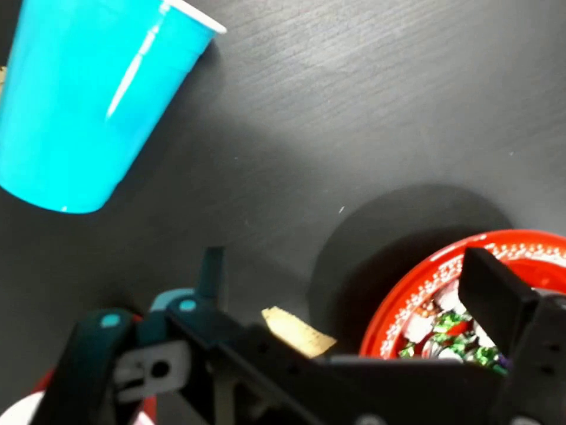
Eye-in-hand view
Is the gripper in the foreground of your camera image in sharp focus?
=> No, the gripper looks dark and somewhat blurry.
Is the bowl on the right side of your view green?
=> No, it's red.
Depth of the spot at x=274, y=143 from the viewer? Roughly is fine.
=> 277 millimeters.
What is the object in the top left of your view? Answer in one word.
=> Cup
